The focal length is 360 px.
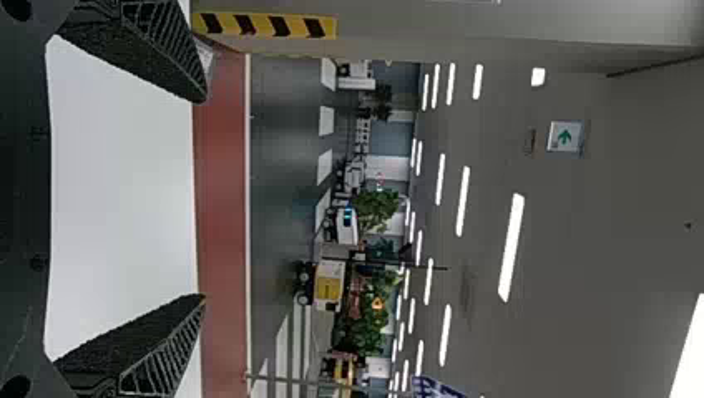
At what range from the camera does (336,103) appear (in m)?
8.692

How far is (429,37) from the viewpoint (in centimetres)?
188.6

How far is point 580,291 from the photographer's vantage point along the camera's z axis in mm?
2729

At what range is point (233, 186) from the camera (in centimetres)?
284.0

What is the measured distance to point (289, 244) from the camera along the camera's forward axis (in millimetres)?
4868

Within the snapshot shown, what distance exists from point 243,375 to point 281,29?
119.56 inches

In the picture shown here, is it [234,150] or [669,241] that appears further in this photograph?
[234,150]

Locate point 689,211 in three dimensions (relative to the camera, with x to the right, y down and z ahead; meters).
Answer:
(1.733, 0.072, 1.829)

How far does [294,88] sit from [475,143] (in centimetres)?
317.2

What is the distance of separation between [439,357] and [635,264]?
601.7 cm

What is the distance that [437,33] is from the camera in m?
1.859

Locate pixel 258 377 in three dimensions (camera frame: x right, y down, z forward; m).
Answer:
(-0.853, 1.636, 3.247)

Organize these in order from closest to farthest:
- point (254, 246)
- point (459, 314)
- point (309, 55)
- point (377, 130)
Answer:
1. point (309, 55)
2. point (254, 246)
3. point (459, 314)
4. point (377, 130)

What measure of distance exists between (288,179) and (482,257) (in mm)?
2980

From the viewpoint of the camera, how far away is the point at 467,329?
5.624 m

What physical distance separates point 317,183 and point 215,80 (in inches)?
178.92

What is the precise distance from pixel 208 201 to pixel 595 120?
2.885m

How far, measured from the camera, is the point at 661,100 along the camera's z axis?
2066 mm

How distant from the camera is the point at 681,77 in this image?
193.9 cm

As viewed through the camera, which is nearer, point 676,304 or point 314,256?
point 676,304

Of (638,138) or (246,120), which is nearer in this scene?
(638,138)

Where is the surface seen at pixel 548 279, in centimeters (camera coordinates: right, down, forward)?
(176.7, 73.9, 321.3)

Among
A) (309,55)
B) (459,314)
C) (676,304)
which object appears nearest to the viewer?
(676,304)
